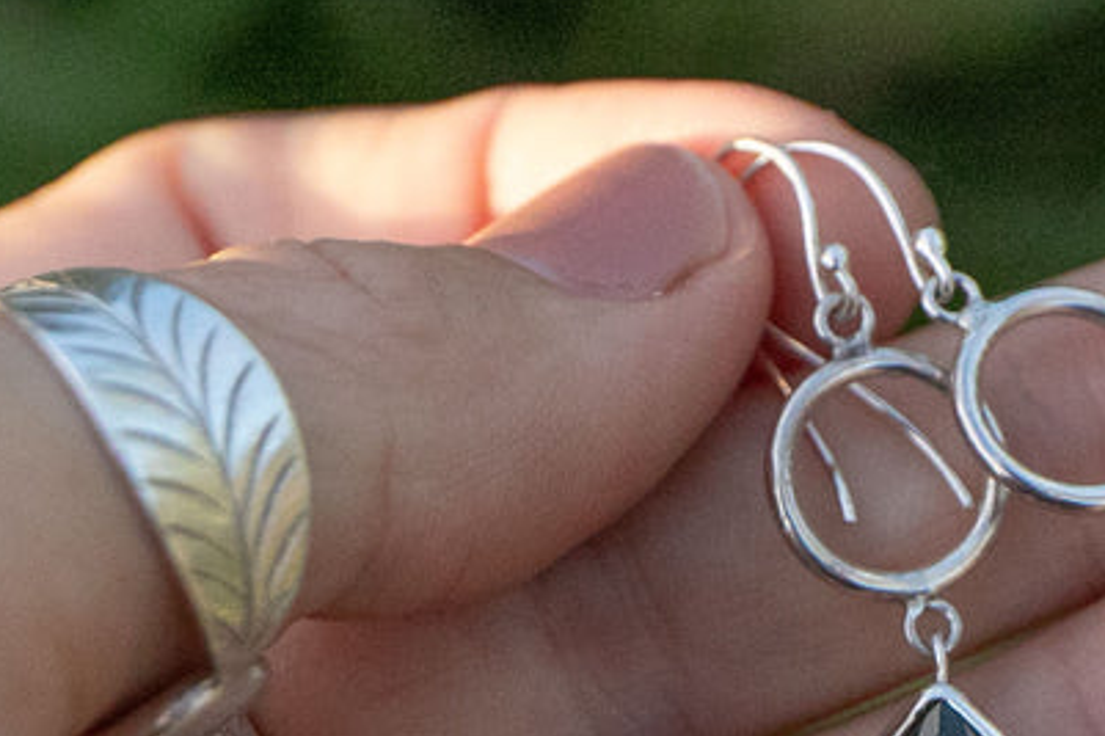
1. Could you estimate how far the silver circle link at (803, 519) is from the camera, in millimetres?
174 millimetres
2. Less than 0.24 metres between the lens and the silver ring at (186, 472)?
Yep
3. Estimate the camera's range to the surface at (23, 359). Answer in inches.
5.8 inches
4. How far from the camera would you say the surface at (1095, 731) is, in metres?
0.172 metres
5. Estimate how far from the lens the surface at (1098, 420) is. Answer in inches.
7.0 inches
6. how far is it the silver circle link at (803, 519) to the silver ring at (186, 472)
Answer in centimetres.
3.9 centimetres
